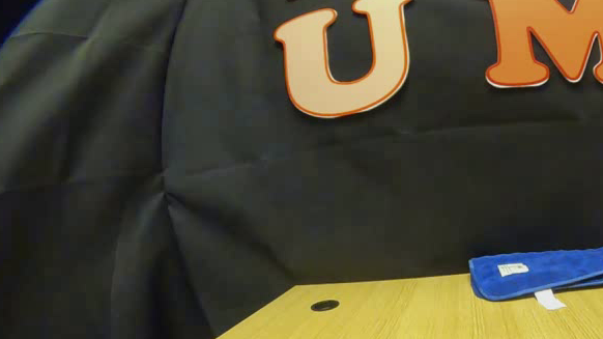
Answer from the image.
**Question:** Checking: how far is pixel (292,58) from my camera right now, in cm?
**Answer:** 72.1 centimeters

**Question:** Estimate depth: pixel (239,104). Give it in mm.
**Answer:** 771 millimeters

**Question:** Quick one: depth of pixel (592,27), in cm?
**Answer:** 39.6 centimeters

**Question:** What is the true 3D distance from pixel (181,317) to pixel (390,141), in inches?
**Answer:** 25.4 inches

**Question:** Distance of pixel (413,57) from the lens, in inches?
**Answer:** 23.5 inches

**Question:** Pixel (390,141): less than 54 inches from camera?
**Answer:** yes

